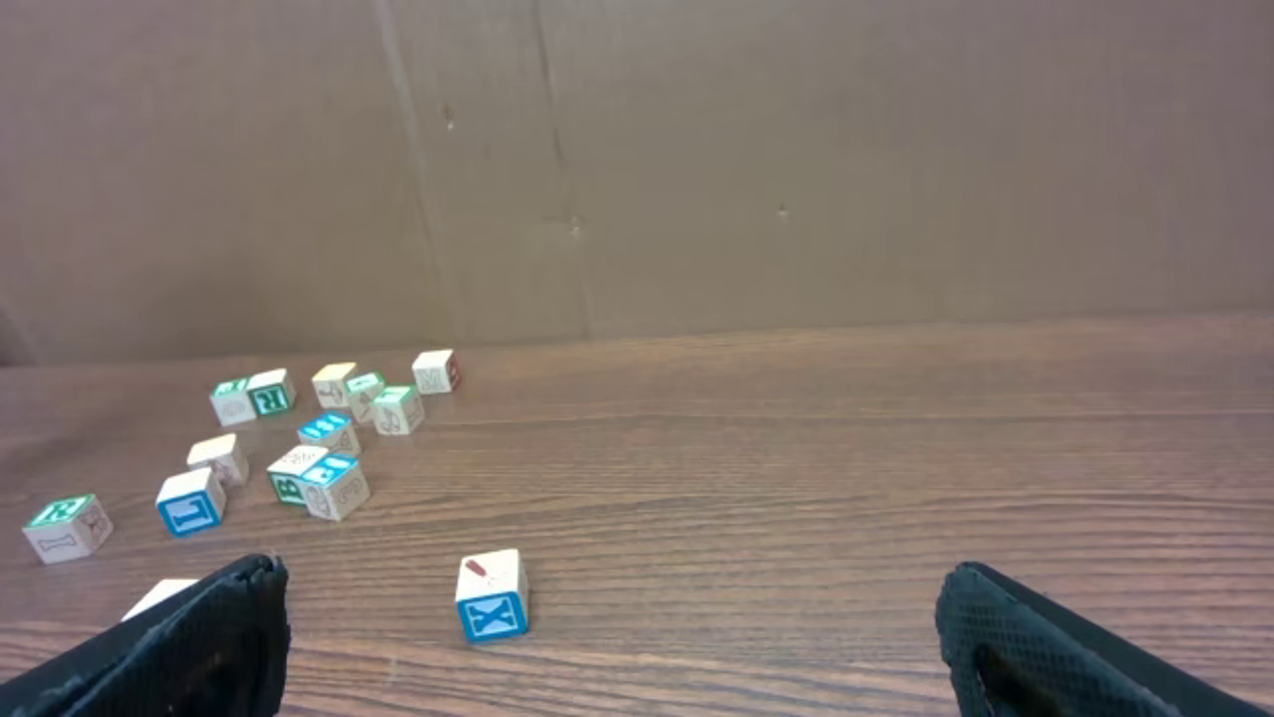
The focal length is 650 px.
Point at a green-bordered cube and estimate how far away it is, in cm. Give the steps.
Location: (395, 407)
Opposite edges: (398, 385), (398, 435)
Size in pixels = 435 - 385 = 50 px
Real size: about 4.1 cm
Depth = focal length * real size / size in pixels = 650 * 4.1 / 50 = 53.3 cm
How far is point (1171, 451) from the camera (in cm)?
38.7
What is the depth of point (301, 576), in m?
0.39
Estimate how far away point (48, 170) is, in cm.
70.7
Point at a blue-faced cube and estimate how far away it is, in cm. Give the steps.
Location: (192, 496)
Opposite edges: (182, 475), (200, 530)
Size in pixels = sqrt((200 - 182)^2 + (530 - 475)^2) = 58 px
Real size: about 4.0 cm
Depth = focal length * real size / size in pixels = 650 * 4.0 / 58 = 44.8 cm
